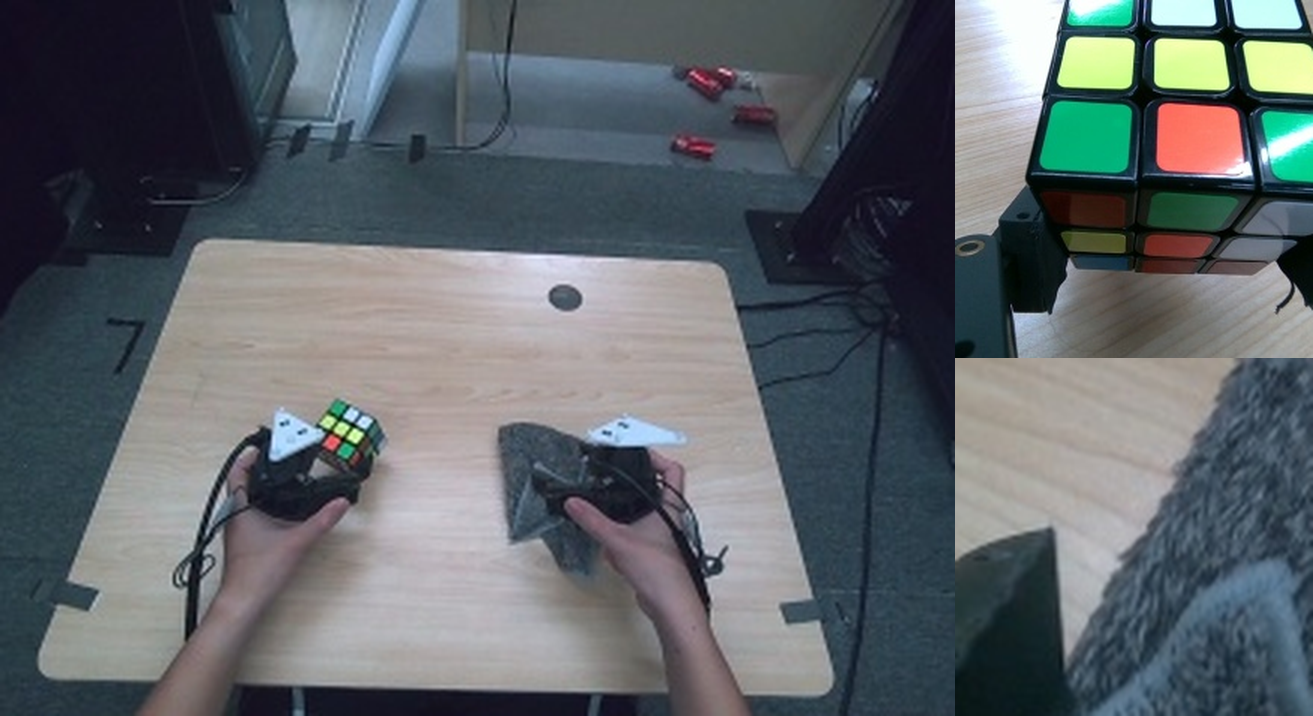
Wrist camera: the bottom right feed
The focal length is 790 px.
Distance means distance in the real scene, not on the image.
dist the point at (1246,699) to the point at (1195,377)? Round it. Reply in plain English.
Somewhere around 11 centimeters.
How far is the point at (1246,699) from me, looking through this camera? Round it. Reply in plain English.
12 centimeters.
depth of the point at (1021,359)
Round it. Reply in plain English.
Roughly 24 centimeters.
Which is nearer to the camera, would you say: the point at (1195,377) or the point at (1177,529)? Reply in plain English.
That's the point at (1177,529).
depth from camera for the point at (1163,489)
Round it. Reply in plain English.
About 20 centimeters from the camera.
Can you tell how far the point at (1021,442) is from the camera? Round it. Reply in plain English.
That's 22 centimeters.
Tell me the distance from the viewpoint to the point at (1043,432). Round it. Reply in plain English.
Roughly 22 centimeters from the viewpoint.
